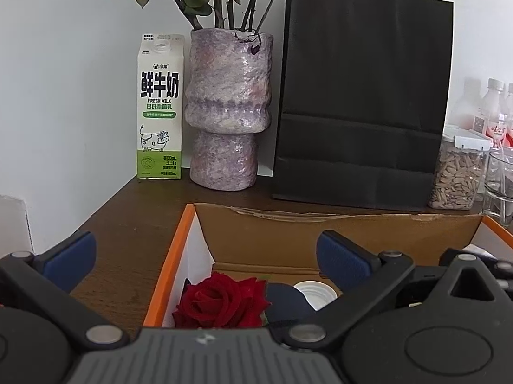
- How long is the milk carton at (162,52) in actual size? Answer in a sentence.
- I'd put the milk carton at (162,52) at 23.4cm.
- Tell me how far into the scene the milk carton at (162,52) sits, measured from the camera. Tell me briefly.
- Approximately 52.1cm.
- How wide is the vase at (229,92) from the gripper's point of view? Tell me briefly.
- Approximately 12.5cm.
